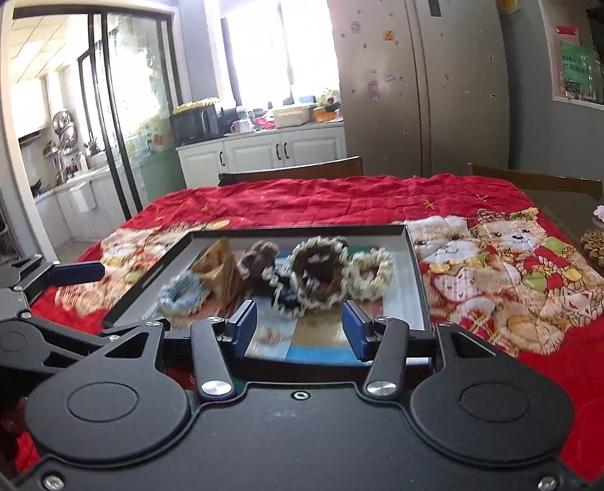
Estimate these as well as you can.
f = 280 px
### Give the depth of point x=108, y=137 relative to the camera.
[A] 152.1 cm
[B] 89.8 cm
[A] 152.1 cm

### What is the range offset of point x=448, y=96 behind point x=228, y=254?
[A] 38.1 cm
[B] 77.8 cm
[B] 77.8 cm

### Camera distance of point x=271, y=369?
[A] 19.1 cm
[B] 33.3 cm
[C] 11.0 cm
[A] 19.1 cm

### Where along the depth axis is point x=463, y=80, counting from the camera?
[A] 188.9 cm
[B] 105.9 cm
[B] 105.9 cm

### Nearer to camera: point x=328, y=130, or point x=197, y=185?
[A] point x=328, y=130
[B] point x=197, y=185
[A] point x=328, y=130

